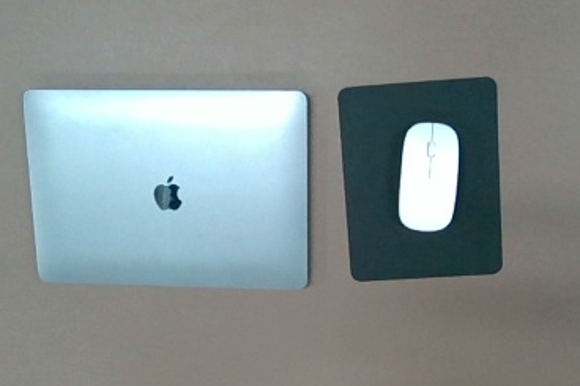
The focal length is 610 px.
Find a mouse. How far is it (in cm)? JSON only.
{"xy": [427, 177], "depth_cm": 62.6}
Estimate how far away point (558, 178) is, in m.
0.643
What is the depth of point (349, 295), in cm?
67.6
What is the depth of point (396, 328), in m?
0.680
